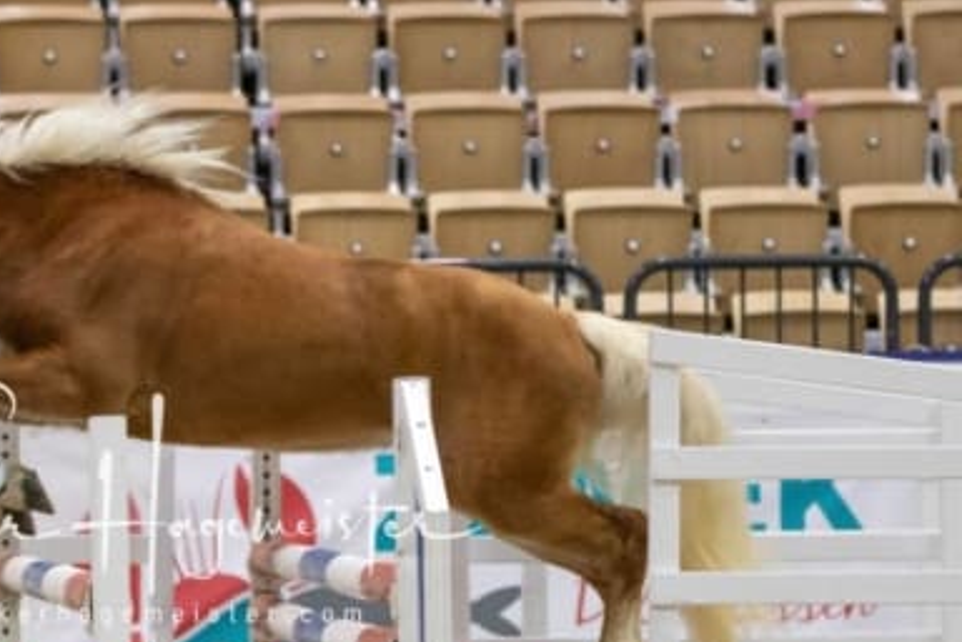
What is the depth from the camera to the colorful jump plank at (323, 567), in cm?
1163.1
